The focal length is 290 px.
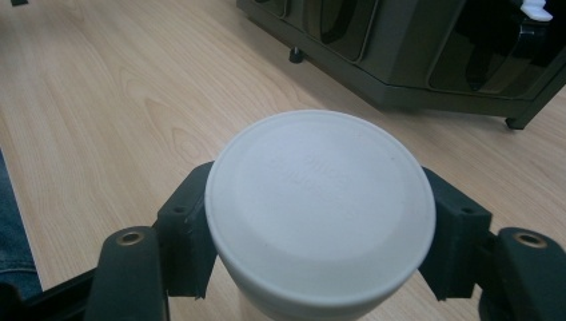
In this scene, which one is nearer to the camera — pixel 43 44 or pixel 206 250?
pixel 206 250

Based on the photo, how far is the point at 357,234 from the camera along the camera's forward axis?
71 millimetres

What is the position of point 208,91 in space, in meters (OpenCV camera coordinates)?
(-0.089, -0.084, 0.352)

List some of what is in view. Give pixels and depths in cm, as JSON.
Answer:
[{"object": "cap", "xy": [321, 203], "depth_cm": 7.6}]

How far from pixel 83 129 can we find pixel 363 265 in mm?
335

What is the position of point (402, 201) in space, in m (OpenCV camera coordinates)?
(0.032, 0.011, 0.076)

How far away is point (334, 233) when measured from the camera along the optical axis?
0.232ft

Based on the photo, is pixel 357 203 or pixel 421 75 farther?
pixel 421 75

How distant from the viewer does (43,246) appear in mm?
221

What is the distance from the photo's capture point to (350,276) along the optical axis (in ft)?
0.211

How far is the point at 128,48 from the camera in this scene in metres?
0.410

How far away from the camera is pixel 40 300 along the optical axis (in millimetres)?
61

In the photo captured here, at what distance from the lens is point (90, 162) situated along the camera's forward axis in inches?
10.89

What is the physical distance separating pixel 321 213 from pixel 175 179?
219 millimetres

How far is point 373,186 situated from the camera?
7.9 centimetres

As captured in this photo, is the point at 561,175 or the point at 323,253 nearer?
the point at 323,253

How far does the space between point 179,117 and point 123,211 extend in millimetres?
123

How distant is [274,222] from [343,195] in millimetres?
20
